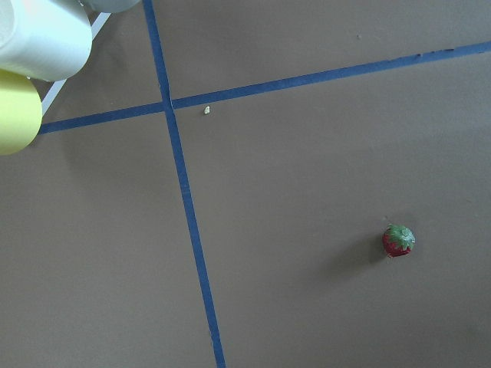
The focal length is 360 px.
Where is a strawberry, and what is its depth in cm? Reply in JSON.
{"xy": [397, 239], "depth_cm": 35.9}
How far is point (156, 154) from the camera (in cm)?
37.5
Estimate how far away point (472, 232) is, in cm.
38.7
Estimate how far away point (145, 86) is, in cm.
36.7
